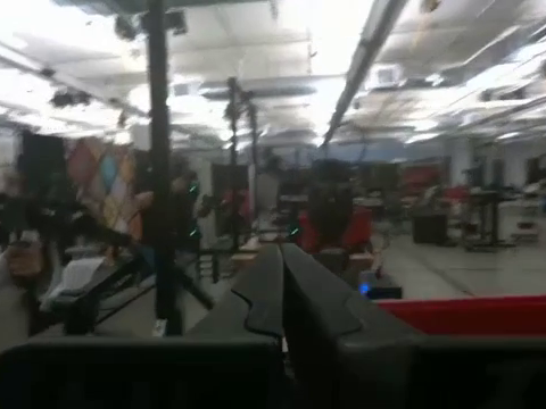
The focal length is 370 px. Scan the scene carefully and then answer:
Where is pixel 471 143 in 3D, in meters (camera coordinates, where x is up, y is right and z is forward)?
(0.880, 2.848, 5.491)

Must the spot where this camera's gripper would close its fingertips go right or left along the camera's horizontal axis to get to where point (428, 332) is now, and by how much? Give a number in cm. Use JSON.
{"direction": "right", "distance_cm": 23.3}

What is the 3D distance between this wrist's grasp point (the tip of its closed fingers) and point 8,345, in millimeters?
3549

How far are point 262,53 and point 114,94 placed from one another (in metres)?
1.932

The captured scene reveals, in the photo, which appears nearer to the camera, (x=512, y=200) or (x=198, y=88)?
(x=198, y=88)

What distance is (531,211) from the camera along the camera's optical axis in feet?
18.692

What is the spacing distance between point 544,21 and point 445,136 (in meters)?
1.932

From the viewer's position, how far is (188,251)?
2.181 m

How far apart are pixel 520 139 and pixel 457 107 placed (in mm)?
1206

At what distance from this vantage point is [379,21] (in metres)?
2.595

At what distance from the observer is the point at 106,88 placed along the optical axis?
437.1 centimetres

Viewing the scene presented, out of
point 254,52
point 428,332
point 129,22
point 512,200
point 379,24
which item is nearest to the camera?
point 428,332

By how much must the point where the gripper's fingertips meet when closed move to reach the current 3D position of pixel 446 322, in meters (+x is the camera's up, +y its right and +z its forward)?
(-0.161, 0.259, 0.468)

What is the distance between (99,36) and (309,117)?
8.678ft

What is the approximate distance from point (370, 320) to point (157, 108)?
78.8 centimetres

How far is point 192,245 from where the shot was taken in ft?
7.177

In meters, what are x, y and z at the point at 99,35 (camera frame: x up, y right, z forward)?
(1.618, -1.663, 3.389)

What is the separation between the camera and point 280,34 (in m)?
3.646

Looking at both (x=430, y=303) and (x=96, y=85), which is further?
(x=96, y=85)

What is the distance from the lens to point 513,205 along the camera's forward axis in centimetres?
565.8

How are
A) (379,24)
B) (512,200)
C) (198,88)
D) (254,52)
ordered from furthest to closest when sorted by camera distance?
(512,200) > (198,88) > (254,52) > (379,24)

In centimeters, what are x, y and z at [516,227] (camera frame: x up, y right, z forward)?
(-34.4, 360.4, 569.5)

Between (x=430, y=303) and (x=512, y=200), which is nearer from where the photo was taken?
(x=430, y=303)

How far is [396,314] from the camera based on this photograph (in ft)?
1.914

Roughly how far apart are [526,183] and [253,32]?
4.627 m

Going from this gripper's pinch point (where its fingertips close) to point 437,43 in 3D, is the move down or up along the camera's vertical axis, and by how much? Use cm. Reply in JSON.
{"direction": "up", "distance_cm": 175.9}

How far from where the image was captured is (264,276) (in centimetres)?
8.1
